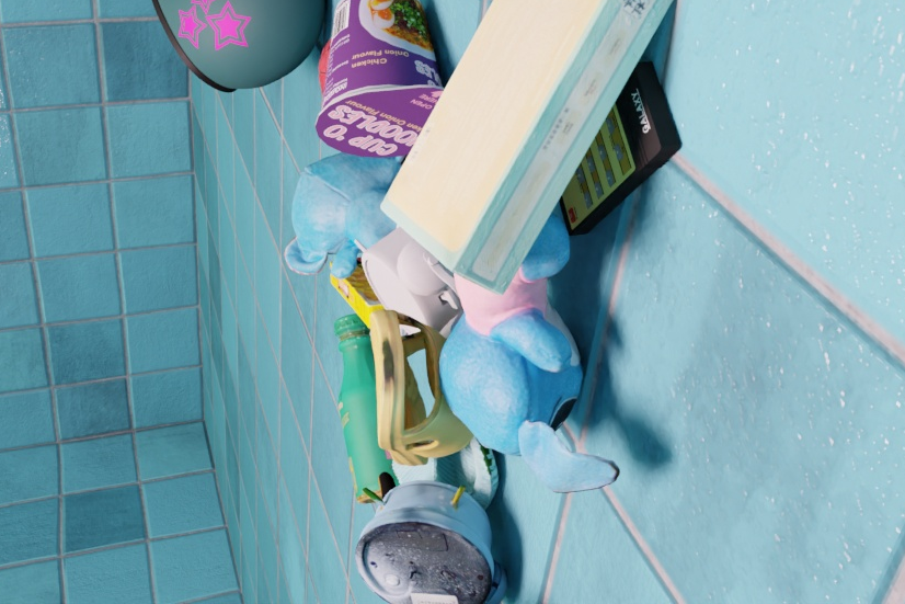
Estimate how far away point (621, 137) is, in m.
0.613
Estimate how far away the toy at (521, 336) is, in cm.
66.5
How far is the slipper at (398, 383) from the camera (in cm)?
79.6
